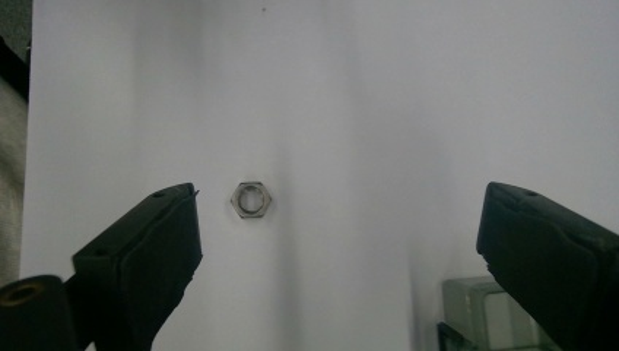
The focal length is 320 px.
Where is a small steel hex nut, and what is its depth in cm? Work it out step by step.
Pixel: (251, 186)
Endpoints: (231, 201), (270, 198)
Apparent size = sqrt((270 - 231)^2 + (201 - 198)^2) = 39 px
Actual size: about 2.2 cm
Distance = focal length * actual size / apparent size = 320 * 2.2 / 39 = 18.1 cm
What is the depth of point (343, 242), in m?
0.20
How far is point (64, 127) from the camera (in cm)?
18.2
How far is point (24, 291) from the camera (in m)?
0.05
